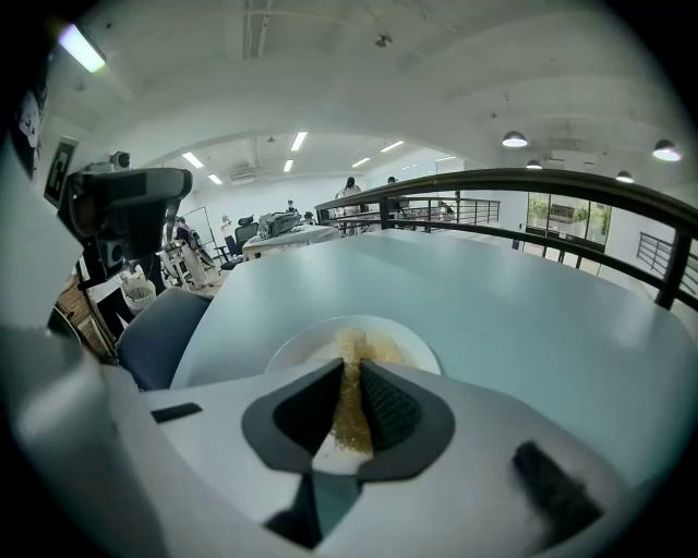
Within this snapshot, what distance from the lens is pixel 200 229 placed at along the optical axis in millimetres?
3090

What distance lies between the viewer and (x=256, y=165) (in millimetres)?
4830

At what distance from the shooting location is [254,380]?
6.8 cm

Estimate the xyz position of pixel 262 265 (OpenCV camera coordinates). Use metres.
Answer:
(-0.312, -0.047, 0.554)

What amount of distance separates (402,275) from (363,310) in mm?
142

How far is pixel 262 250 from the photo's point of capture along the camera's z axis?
1.284 metres

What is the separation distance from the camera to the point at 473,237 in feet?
13.388

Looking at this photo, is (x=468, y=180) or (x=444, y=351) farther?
(x=468, y=180)

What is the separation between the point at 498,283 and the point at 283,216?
169.8 centimetres

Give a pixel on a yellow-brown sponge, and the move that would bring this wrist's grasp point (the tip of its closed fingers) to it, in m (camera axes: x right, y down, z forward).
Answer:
(352, 410), offset (0.009, 0.034, -0.014)

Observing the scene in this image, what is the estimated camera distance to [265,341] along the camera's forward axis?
0.668ft

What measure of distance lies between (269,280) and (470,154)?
564.6cm

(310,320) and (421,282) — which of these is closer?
(310,320)

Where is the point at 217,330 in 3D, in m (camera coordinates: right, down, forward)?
(-0.220, 0.088, 0.227)

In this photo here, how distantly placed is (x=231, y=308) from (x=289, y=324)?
157mm

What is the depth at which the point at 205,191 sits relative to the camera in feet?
14.334

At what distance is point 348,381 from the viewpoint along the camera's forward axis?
0.100m

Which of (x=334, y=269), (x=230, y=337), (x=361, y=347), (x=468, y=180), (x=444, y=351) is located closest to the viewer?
(x=361, y=347)
